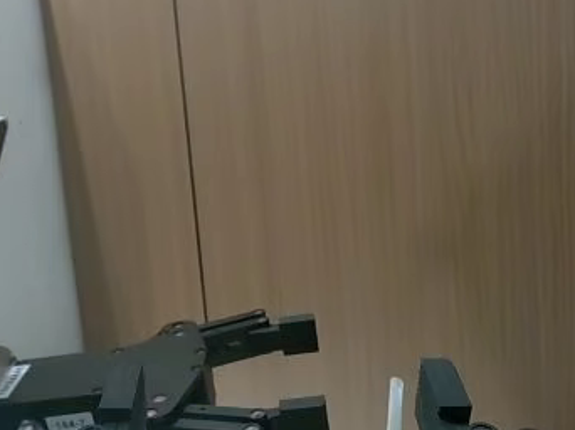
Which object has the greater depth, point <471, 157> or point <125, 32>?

point <125, 32>

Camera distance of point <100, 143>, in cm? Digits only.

85.9

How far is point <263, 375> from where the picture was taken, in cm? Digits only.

65.8

